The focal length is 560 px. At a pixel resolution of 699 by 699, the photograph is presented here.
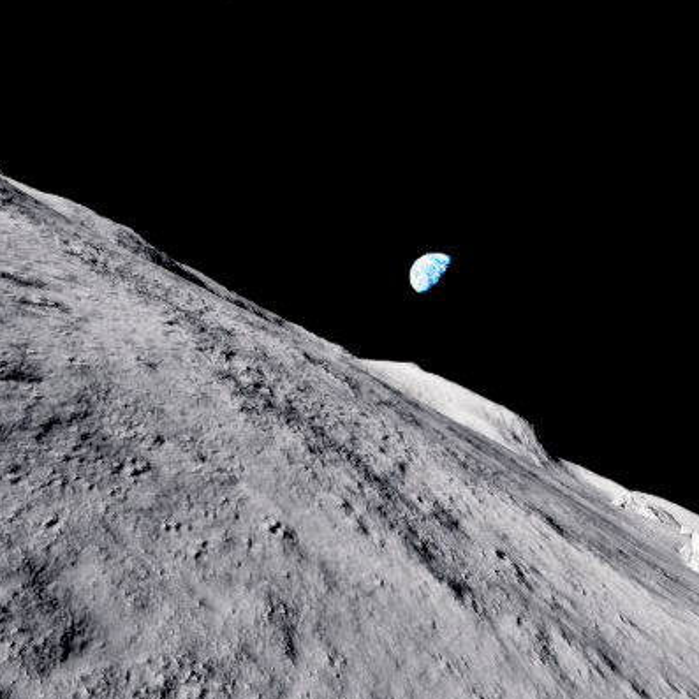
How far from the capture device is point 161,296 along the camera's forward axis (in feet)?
164

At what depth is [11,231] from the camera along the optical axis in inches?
1806

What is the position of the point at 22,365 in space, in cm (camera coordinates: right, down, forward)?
(-996, 53, 1888)

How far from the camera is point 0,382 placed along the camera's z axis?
17.0 m

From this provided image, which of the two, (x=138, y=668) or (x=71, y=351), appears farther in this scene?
(x=71, y=351)

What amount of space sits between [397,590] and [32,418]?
10.9 metres

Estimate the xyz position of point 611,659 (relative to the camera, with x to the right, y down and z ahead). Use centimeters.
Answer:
(904, 1066, 1840)

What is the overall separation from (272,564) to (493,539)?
580 inches

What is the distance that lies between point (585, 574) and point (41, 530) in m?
25.0

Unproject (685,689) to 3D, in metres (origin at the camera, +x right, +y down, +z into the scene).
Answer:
(11.88, 12.02, 18.60)

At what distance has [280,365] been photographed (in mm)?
45579

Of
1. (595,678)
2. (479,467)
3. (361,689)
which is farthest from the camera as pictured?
(479,467)

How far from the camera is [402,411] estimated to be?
60717 mm

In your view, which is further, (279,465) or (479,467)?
(479,467)

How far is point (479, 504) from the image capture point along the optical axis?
31.9 metres

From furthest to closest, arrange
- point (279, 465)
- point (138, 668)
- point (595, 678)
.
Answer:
point (279, 465)
point (595, 678)
point (138, 668)

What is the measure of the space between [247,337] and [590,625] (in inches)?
1510

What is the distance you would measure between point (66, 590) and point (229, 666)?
316 centimetres

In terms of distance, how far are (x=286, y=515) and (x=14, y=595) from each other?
8.62 m

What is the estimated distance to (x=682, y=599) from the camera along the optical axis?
31.6m

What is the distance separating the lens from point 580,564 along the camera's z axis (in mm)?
28995

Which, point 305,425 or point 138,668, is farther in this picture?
point 305,425

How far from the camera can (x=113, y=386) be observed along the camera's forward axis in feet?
69.3
